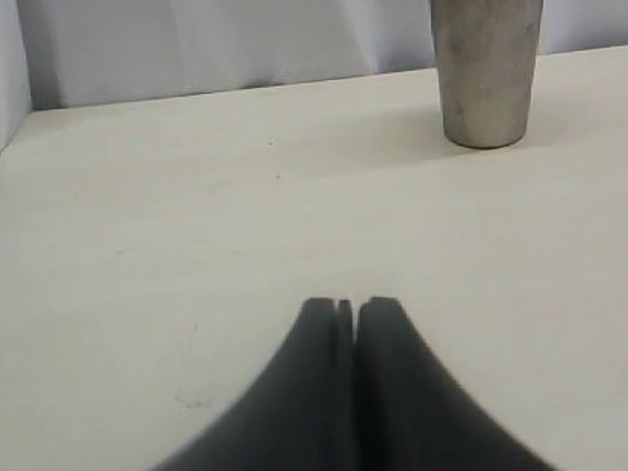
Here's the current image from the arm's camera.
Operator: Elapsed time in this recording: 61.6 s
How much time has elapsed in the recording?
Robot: 61.6 s
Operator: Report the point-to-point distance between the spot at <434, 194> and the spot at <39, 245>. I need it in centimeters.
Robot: 26.3 cm
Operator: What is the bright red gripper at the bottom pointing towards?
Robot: The gripper isn't red; it's dark grey or black.
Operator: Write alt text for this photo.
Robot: Dark gripper fingers point across a pale, nearly empty surface with a grey metallic container at the back right.
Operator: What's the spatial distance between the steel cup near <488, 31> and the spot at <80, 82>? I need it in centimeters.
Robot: 38.0 cm
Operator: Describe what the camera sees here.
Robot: A pale, mostly bare surface fills most of the view, with a few small marks on it. A grey metallic container stands near the back on the right, in front of a whitish backdrop. Two dark, blurry gripper fingers reach in from the bottom edge.
